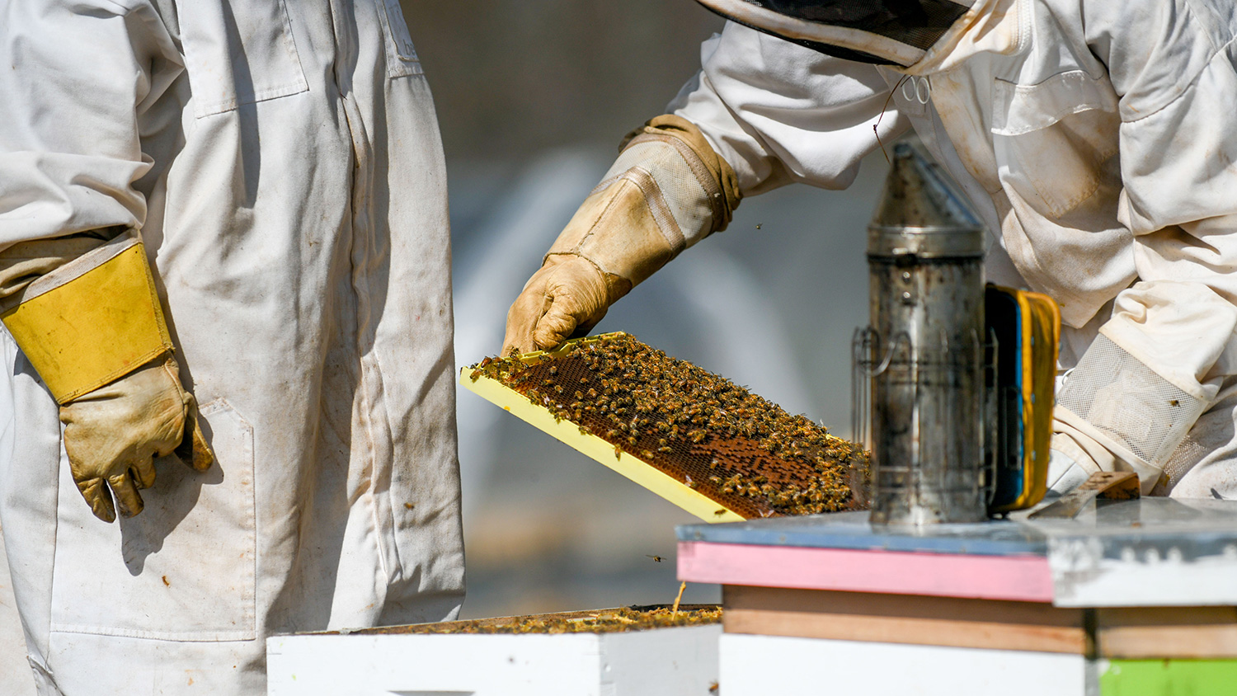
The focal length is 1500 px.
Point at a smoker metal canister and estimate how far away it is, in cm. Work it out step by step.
Pixel: (925, 348)
Opposite edges: (922, 155), (929, 522)
Apparent span = sqrt((929 - 922)**2 + (522 - 155)**2) = 367 px
Actual span ~ 26.0 cm
Distance from the camera = focal length * actual span / apparent span = 1500 * 26.0 / 367 = 106.3 cm
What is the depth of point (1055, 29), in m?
1.537
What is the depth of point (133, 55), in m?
1.369
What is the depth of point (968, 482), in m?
1.065
